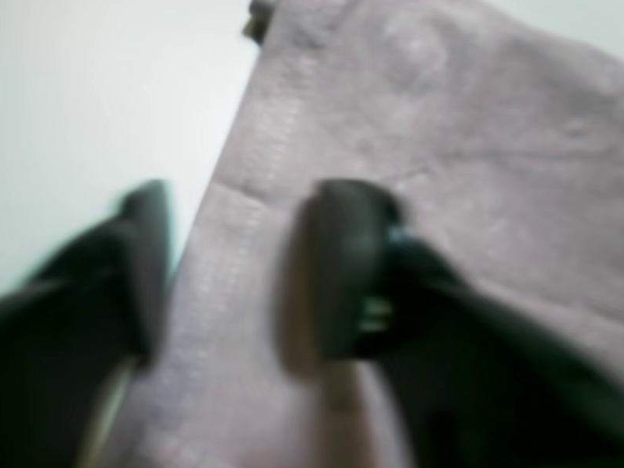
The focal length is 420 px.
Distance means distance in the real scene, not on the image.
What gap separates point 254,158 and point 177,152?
22mm

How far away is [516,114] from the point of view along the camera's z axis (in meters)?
0.133

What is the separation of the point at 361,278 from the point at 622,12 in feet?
0.454

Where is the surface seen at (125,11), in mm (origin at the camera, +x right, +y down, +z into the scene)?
(-57, -68, 122)

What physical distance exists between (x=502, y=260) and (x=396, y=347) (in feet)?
0.180

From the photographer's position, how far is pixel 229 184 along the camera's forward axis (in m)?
0.116

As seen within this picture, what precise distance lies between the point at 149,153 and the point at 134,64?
0.029 m

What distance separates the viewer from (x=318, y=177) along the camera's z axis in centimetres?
12.2

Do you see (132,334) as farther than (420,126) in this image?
No

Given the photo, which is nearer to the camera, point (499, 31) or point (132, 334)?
point (132, 334)

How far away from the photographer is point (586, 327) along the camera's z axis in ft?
0.420

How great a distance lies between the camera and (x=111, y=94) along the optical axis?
11.6 cm

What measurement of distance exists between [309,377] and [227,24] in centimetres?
10.5

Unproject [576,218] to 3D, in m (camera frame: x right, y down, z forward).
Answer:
(0.074, -0.004, 0.133)

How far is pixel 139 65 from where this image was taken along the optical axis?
119 millimetres

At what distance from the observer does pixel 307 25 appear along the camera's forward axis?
125 millimetres

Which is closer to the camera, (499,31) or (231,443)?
(231,443)

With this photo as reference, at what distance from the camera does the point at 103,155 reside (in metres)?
0.111

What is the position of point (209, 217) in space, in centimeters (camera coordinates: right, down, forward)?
(-2.8, -0.4, 11.3)

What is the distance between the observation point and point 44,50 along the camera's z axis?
4.51 inches
